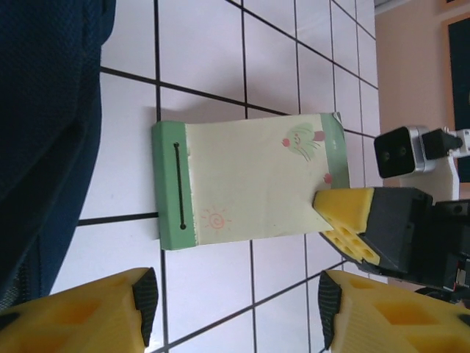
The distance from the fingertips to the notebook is 0.13 meters.
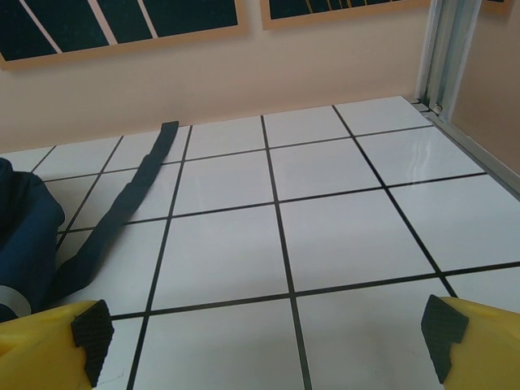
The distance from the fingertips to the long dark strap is 0.26 meters.
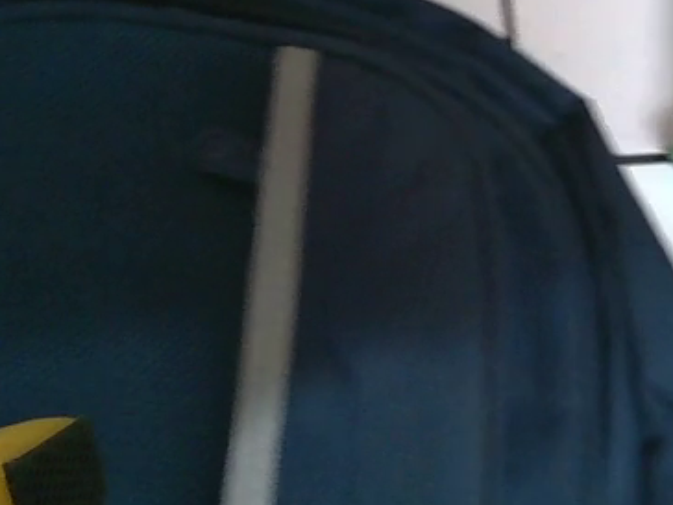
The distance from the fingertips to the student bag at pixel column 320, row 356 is 0.07 meters.
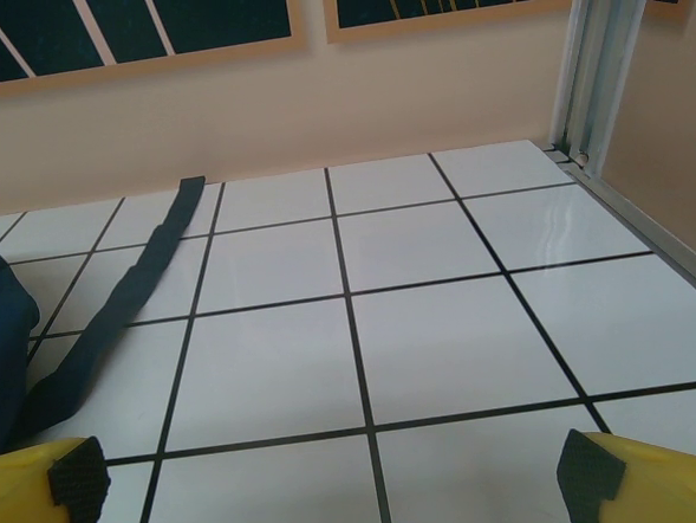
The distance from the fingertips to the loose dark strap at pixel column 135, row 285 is 0.27 meters.
